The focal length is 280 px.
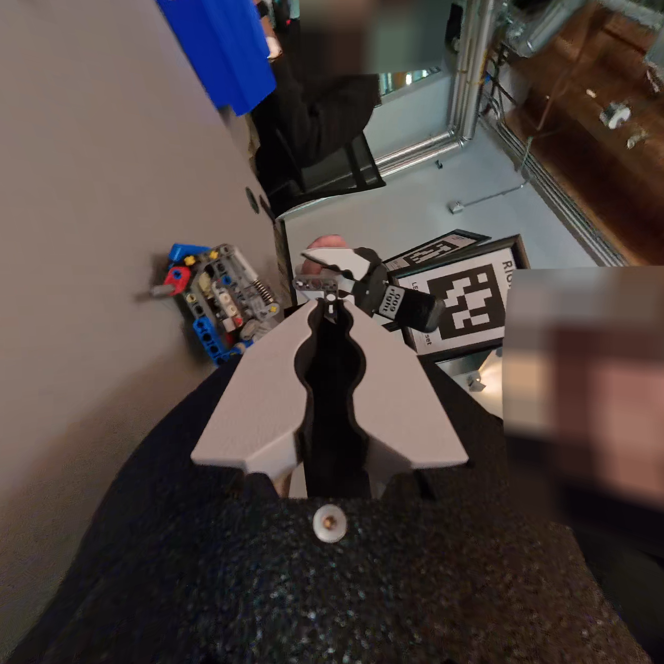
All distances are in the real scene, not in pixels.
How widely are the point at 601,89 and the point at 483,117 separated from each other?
1.395 m

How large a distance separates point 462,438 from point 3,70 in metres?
0.215

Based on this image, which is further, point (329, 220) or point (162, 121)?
point (329, 220)

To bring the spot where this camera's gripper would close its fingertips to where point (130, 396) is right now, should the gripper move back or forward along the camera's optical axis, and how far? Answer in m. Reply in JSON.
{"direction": "back", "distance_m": 0.031}

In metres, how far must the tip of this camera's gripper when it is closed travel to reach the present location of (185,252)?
0.086

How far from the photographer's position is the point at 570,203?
8.502 feet

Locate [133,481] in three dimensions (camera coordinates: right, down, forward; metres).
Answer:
(-0.043, 0.032, 0.060)

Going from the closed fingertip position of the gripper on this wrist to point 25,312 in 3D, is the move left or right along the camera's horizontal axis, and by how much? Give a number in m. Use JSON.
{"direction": "left", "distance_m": 0.104}

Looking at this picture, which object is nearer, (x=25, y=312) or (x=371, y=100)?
(x=25, y=312)

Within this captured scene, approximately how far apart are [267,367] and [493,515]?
6.9cm

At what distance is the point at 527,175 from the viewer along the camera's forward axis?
3.035m

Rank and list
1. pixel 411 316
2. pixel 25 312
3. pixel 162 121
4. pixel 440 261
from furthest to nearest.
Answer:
1. pixel 440 261
2. pixel 411 316
3. pixel 162 121
4. pixel 25 312

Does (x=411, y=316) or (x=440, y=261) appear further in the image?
(x=440, y=261)

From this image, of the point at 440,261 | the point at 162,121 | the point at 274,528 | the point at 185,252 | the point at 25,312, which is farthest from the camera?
the point at 440,261

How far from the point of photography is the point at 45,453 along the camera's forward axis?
0.291 ft

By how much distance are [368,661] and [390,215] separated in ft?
12.161

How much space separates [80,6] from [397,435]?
291mm

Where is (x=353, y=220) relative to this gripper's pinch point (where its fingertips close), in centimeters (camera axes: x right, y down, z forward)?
(26.7, -139.2, 334.9)

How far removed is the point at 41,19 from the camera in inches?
5.38

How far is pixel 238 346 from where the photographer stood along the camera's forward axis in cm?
17.5

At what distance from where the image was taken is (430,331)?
0.324 metres

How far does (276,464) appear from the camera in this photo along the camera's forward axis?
6.7 cm

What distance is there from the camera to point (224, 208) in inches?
11.08

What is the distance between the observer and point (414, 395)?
3.20 inches

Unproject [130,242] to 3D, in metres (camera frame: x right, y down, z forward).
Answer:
(-0.108, -0.048, 0.149)

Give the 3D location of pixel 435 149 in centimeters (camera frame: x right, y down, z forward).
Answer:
(126.4, -222.2, 338.7)

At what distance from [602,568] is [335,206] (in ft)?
12.763
